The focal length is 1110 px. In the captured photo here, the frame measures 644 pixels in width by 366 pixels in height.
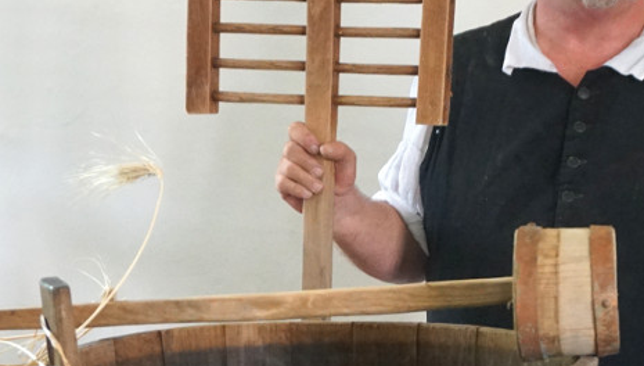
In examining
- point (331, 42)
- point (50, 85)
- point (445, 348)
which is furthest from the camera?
point (50, 85)

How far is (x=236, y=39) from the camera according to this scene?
8.58 feet

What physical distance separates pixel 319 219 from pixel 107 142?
1071mm

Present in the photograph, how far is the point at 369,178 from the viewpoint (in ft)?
8.81

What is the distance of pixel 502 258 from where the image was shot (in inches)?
79.4

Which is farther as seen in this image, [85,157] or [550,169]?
[85,157]

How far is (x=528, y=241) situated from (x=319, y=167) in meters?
0.65

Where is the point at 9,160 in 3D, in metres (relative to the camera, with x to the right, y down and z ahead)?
(-0.74, -0.05, 2.62)

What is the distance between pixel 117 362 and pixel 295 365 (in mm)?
261

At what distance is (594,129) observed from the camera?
198cm

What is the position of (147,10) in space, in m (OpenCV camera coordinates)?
(-0.41, -0.41, 2.61)

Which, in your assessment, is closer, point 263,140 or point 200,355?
point 200,355

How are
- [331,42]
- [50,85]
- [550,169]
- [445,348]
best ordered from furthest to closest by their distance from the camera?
[50,85] > [550,169] > [331,42] > [445,348]

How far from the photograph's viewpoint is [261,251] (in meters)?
2.68

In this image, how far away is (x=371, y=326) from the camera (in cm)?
144

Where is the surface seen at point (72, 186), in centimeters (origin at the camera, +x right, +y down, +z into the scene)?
(-59, 1, 262)

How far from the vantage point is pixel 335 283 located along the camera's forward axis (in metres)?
2.70

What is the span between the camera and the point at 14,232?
2631 mm

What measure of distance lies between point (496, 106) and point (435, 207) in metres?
0.22

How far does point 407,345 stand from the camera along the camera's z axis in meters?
1.41

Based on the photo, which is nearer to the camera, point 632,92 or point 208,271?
point 632,92

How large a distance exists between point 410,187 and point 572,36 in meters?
0.41

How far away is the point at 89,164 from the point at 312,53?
1.08m
